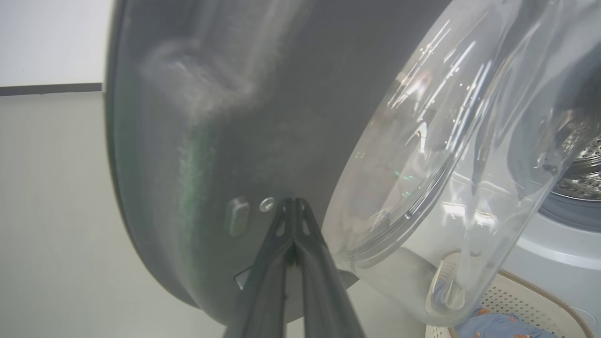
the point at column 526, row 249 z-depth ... 18.9 inches
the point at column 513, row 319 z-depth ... 18.1 inches
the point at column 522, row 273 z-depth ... 19.7 inches
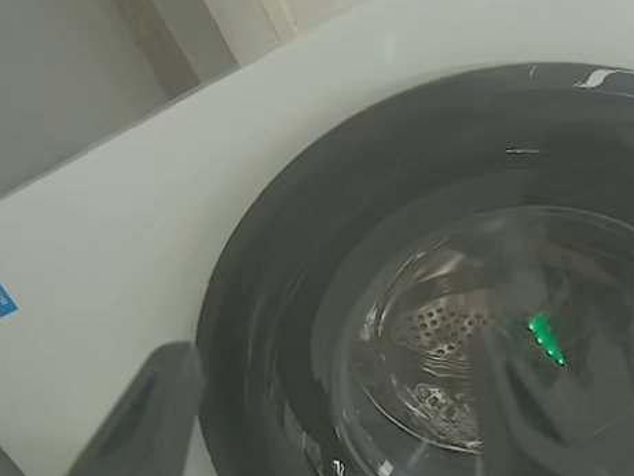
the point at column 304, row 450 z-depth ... 20.1 inches
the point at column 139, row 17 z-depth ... 49.1 inches
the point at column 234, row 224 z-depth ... 18.6 inches
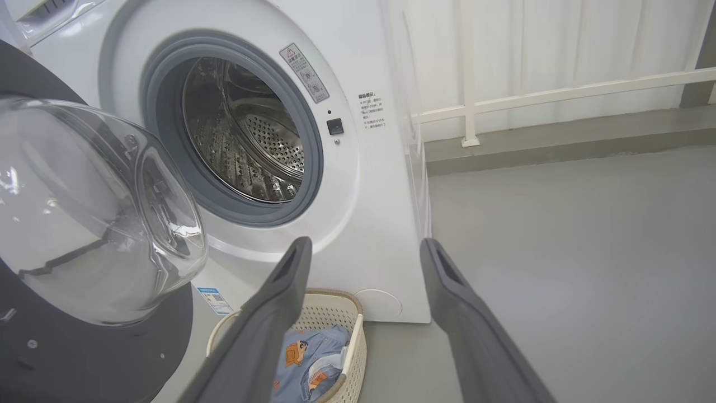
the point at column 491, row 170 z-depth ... 44.3 inches
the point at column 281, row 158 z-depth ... 33.9 inches
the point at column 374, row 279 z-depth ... 21.3 inches
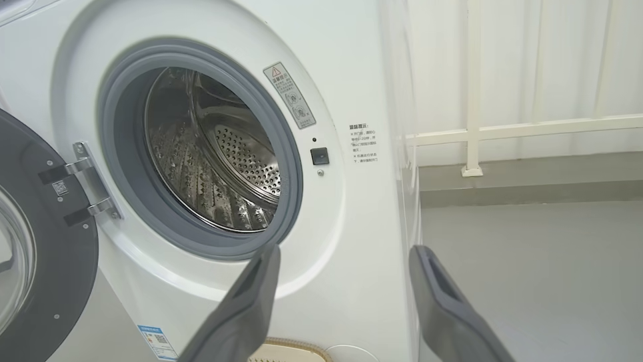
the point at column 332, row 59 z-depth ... 14.4 inches
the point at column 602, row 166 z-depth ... 42.3 inches
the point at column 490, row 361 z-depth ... 2.4 inches
